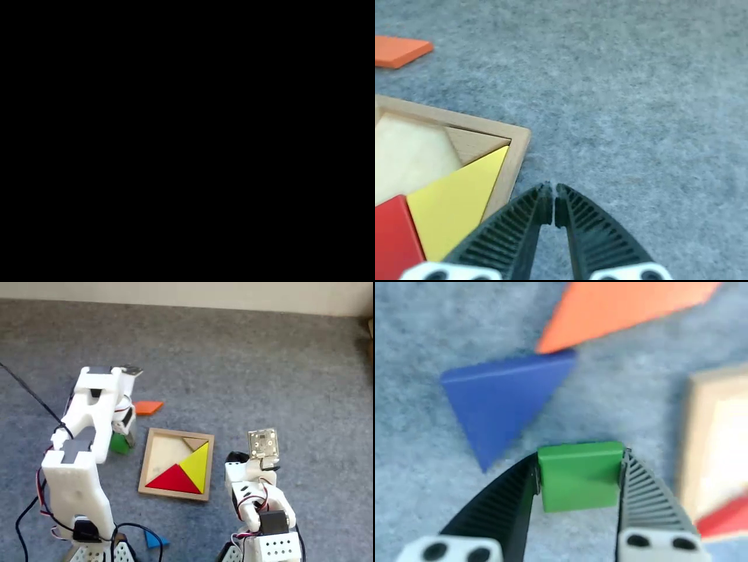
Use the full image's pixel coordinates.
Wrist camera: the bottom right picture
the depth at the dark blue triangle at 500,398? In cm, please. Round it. It's 9 cm away.
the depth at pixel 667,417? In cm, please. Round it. It's 11 cm away.
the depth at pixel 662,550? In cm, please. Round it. It's 7 cm away.
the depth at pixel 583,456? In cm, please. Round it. It's 11 cm away.
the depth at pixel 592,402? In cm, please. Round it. It's 11 cm away.
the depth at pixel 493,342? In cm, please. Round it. It's 9 cm away.
